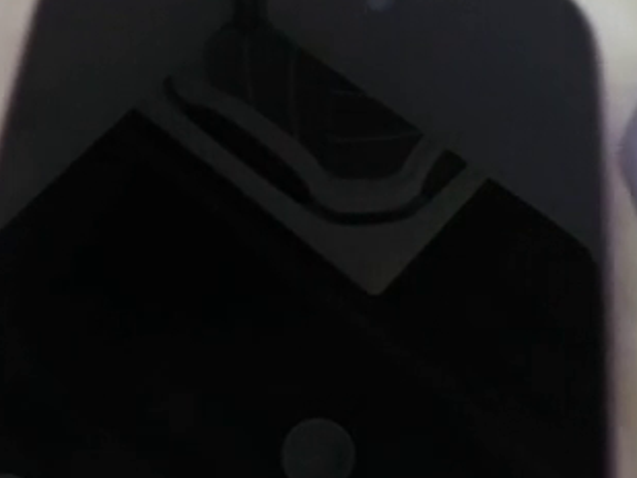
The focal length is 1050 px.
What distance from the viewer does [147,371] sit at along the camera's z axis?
10.4 cm

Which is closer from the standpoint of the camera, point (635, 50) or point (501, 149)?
point (501, 149)

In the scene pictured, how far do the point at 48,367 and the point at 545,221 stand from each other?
0.06 meters

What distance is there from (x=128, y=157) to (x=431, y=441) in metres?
0.04

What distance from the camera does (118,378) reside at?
10.3 centimetres

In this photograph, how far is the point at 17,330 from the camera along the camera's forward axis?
0.345 feet

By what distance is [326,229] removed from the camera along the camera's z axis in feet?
0.37

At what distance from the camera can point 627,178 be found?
13.3 cm

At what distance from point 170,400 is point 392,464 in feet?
0.07

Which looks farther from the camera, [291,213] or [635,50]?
[635,50]

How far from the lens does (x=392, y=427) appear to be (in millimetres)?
104

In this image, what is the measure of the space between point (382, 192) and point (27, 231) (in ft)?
0.13

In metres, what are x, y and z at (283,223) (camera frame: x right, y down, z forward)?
(-0.004, -0.002, 0.112)

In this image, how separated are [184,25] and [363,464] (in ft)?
0.18

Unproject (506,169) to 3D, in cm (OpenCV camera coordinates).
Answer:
(2.1, -0.8, 11.8)

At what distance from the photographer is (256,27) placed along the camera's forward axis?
4.85 inches

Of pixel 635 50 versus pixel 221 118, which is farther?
pixel 635 50

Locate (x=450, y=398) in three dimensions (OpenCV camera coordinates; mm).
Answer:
(13, 16, 105)

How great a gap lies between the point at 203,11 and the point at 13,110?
0.084 feet

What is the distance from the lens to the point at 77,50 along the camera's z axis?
121 mm

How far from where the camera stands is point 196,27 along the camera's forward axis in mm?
123
